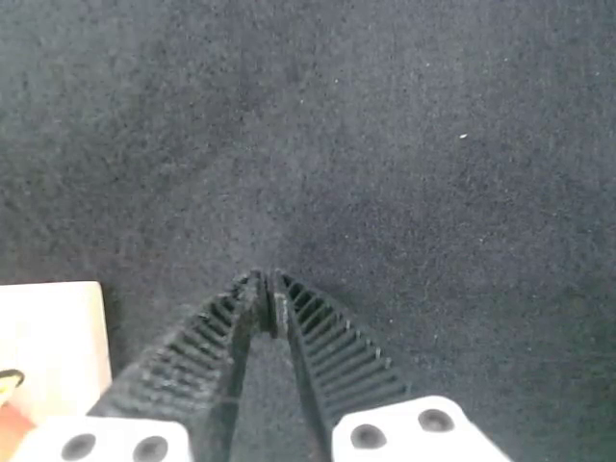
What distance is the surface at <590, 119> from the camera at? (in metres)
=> 0.133
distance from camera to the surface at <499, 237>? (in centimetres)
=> 13.6
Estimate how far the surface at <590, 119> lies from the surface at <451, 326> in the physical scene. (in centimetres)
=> 7.6
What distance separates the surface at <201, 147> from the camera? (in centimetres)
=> 13.5
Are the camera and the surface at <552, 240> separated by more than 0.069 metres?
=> yes
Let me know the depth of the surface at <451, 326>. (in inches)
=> 5.5
